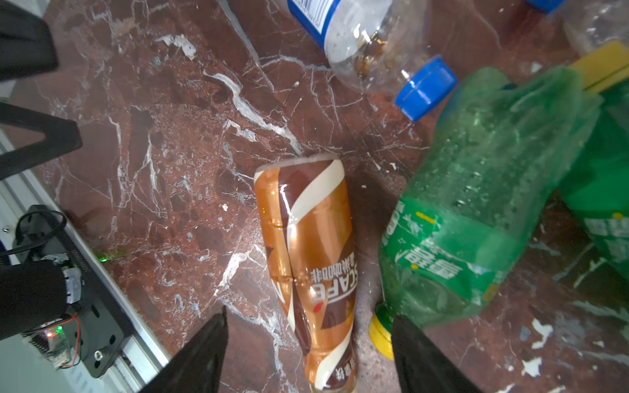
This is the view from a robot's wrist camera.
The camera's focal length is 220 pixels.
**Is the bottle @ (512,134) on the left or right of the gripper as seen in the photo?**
right

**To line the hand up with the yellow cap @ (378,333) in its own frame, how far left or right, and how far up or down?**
4.8 centimetres right; 5.0 centimetres down

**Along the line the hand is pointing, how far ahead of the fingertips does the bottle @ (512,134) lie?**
about 3.4 centimetres

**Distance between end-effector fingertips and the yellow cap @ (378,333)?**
about 7.5 centimetres

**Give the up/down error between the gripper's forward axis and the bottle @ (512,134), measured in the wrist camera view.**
6.8 centimetres up

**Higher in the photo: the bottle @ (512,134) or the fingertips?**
the bottle @ (512,134)

